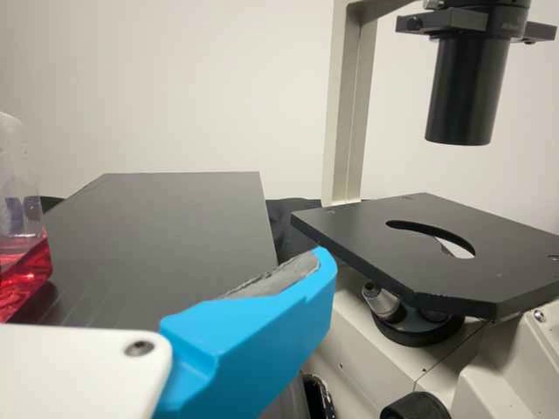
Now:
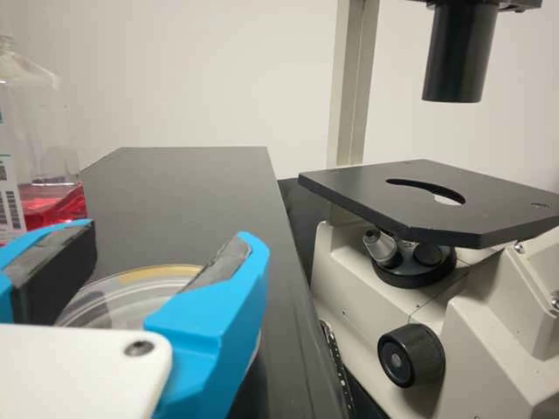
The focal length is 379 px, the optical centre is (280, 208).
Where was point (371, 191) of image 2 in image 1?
[370, 238]
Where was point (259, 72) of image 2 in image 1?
[254, 91]
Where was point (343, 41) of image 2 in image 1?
[339, 71]
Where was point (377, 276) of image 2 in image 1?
[378, 329]
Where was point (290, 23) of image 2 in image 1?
[285, 41]
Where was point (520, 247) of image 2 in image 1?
[540, 315]
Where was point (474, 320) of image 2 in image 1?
[490, 398]
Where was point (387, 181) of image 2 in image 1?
[387, 223]
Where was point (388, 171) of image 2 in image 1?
[387, 210]
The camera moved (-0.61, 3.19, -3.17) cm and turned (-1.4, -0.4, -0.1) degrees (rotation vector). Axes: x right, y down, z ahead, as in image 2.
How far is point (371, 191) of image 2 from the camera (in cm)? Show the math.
Match in image 1: (370, 238)
Lens distortion: small
Without the rotation = (370, 238) rotated by (1.4, 0.4, 0.1) degrees = (373, 229)
Parallax in y = 229 − 191 = 38 px
Pixels from centre = 229 − 208 = 21 px
Depth = (focal length × move down − pixels from centre × move ahead) ÷ parallax = (379 × 3.19 − 21 × (-3.17)) ÷ 38 = (1209.01 − (-66.57)) ÷ 38 = 1275.58 ÷ 38 = 33.6 cm
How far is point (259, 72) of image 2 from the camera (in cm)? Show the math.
Match in image 1: (254, 91)
Lens distortion: small
Without the rotation = (254, 91) rotated by (1.4, 0.4, 0.1) degrees = (257, 81)
Parallax in y = 81 − 72 = 9 px, too small to triangulate
Depth ≈ 98.7 cm
